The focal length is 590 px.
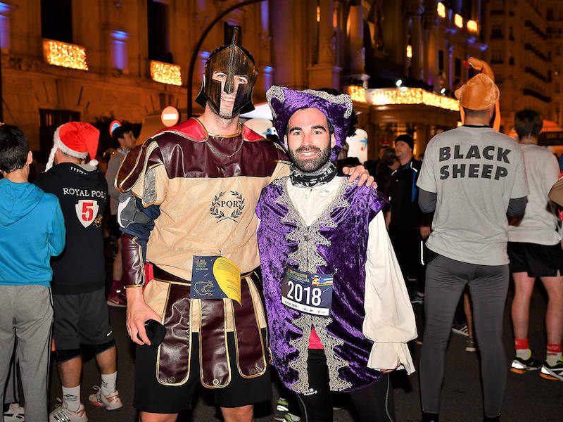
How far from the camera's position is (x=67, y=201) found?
4.53 meters

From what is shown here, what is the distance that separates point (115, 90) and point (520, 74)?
58869 mm

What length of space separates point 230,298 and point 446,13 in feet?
171

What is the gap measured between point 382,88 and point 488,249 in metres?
32.7

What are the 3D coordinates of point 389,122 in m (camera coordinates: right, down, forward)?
(6.65, -5.48, 36.45)

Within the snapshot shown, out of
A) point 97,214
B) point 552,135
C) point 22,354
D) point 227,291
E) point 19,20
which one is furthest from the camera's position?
point 552,135

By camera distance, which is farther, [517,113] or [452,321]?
[517,113]

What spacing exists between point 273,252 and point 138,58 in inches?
750

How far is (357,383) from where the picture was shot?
10.1ft

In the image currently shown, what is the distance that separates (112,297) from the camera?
8470mm

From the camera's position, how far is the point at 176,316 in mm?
3050

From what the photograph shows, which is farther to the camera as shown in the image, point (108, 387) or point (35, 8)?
point (35, 8)

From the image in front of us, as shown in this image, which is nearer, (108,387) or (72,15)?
(108,387)

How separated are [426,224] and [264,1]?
23.2m

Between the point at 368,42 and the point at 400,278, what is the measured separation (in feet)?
124

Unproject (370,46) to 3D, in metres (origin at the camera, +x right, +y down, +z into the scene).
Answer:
(5.85, -10.85, 38.94)

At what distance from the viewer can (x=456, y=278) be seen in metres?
4.12

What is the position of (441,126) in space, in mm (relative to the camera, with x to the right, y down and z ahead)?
(11213, -5939, 41505)

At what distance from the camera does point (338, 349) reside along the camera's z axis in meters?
3.07

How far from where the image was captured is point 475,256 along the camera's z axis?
159 inches

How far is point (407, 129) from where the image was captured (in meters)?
38.5

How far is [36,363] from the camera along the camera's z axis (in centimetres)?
393

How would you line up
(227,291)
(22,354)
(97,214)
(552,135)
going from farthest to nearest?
(552,135)
(97,214)
(22,354)
(227,291)
